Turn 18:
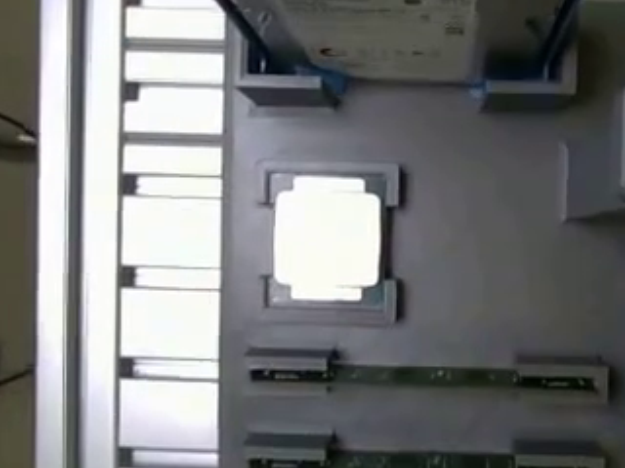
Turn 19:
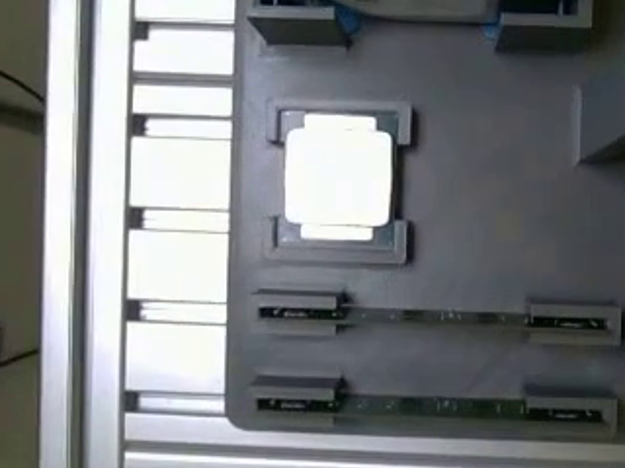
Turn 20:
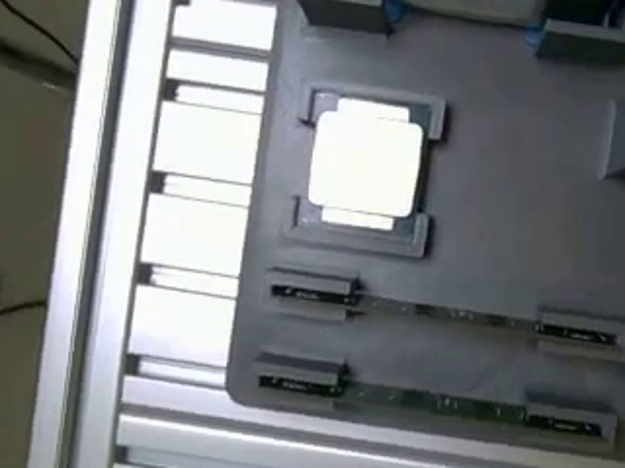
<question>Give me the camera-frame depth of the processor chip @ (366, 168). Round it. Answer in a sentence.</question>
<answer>In camera coordinates, the processor chip @ (366, 168) has a depth of 30 centimetres.</answer>
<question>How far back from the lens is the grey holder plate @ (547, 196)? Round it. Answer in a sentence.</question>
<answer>The grey holder plate @ (547, 196) is at a depth of 30 centimetres.</answer>
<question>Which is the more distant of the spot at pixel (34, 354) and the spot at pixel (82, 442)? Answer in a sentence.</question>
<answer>Seen from the camera, of the spot at pixel (34, 354) and the spot at pixel (82, 442) the further one is the spot at pixel (34, 354).</answer>
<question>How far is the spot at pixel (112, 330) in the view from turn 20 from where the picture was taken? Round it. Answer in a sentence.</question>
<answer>The range from the camera to the spot at pixel (112, 330) in the view from turn 20 is 35 centimetres.</answer>
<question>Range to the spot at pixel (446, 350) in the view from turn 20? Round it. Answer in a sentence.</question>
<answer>The spot at pixel (446, 350) in the view from turn 20 has a depth from the camera of 31 centimetres.</answer>
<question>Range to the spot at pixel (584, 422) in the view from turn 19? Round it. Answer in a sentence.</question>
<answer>The spot at pixel (584, 422) in the view from turn 19 lies at roughly 28 centimetres from the camera.</answer>
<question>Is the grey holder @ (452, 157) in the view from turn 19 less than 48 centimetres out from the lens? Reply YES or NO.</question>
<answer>YES</answer>
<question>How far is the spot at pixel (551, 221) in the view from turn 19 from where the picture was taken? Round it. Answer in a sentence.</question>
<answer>From the lens, the spot at pixel (551, 221) in the view from turn 19 is about 30 centimetres away.</answer>
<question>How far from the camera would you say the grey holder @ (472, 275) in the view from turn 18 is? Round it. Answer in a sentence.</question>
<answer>The depth of the grey holder @ (472, 275) in the view from turn 18 is 31 centimetres.</answer>
